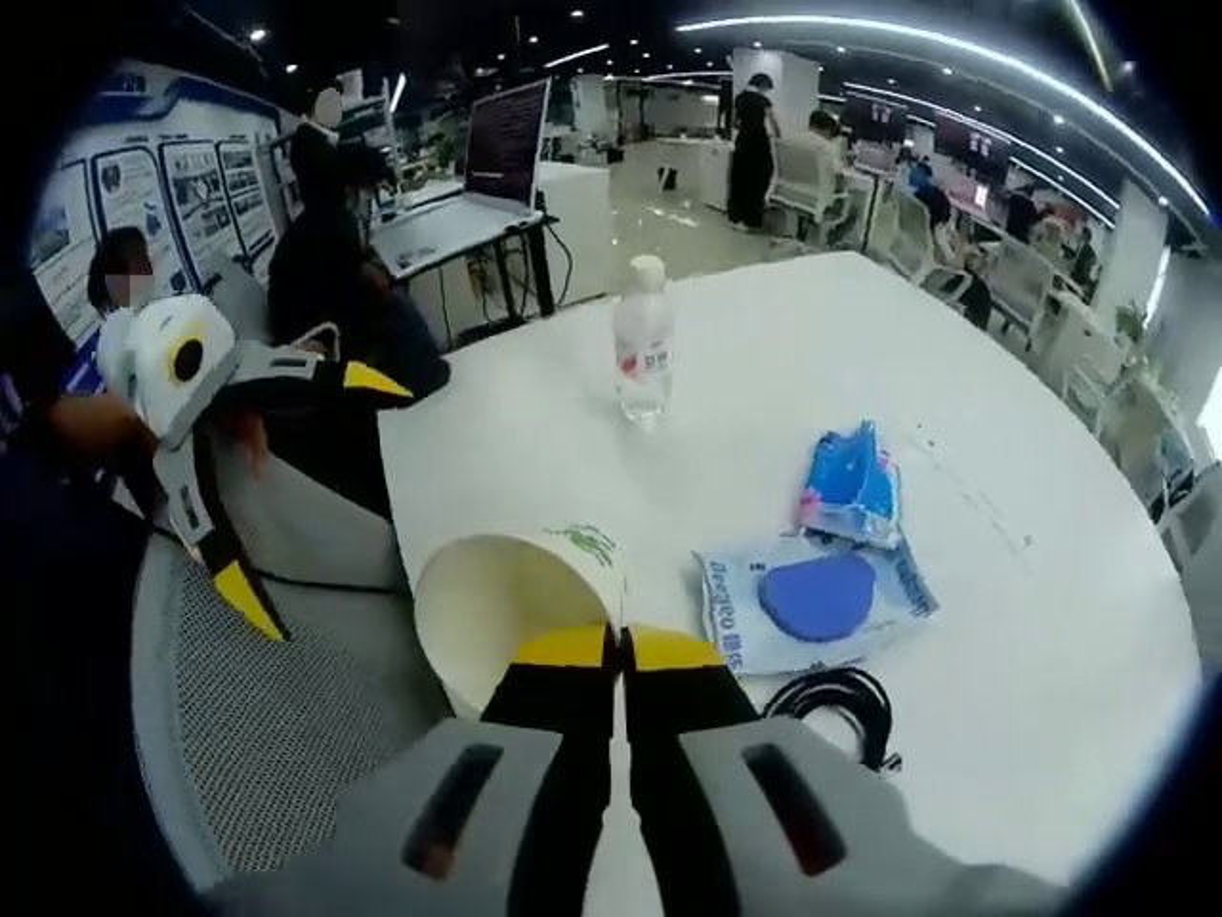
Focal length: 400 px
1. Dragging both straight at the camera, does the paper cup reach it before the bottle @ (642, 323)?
yes
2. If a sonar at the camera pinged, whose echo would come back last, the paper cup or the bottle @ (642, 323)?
the bottle
